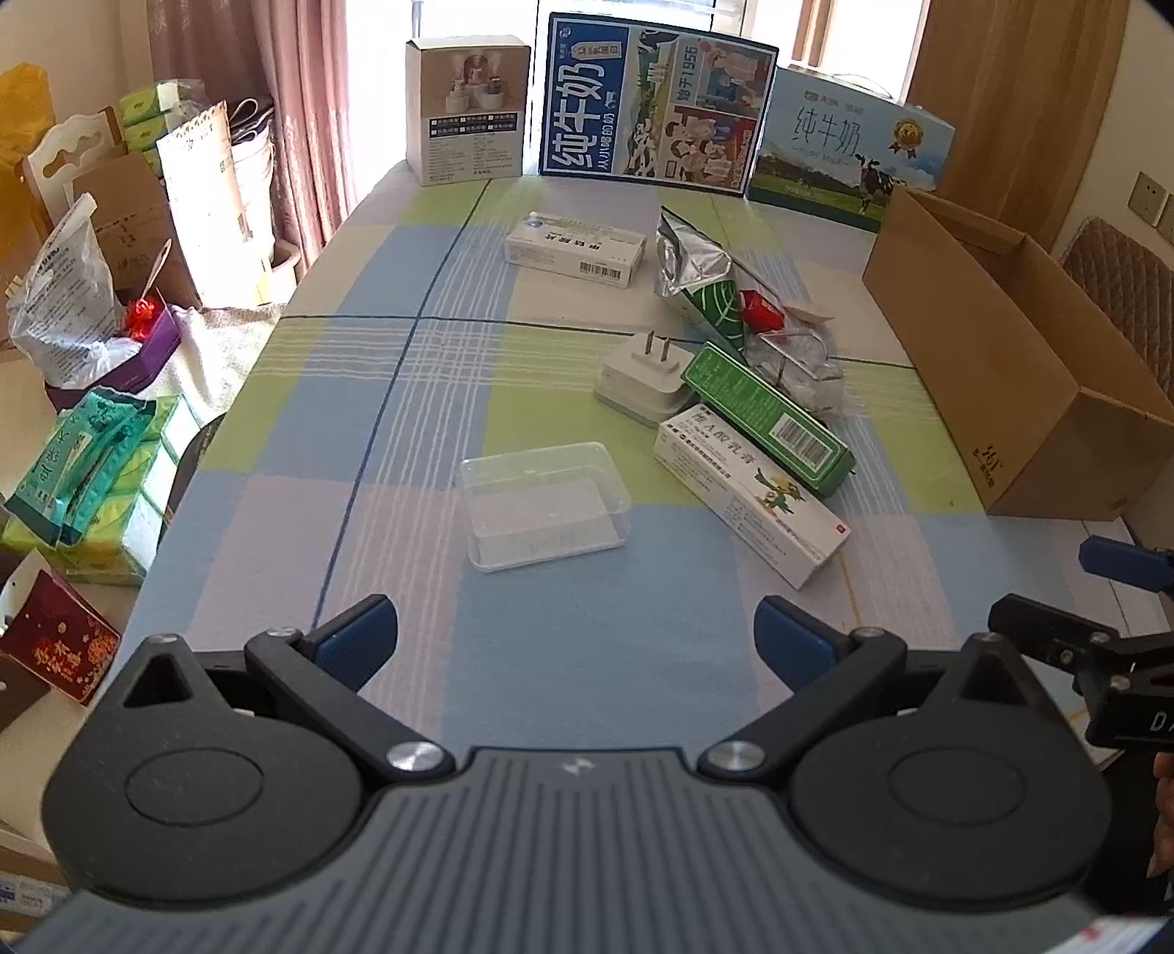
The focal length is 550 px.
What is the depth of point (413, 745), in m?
0.063
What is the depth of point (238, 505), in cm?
28.5
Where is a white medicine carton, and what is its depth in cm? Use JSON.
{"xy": [748, 495], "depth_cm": 29.1}
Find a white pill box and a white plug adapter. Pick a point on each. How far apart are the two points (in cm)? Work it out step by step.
White pill box: pixel (576, 249), depth ≈ 46.2 cm
White plug adapter: pixel (646, 376), depth ≈ 35.2 cm
Gap in the image plane ≈ 14.3 cm
Depth gap = 46.2 − 35.2 = 11.0 cm
Straight-line distance = √(gap in the image plane² + depth gap²) = √(14.3² + 11.0²) = 18.0 cm
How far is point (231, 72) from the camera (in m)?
1.073
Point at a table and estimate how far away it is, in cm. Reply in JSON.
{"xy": [381, 411], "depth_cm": 34.9}
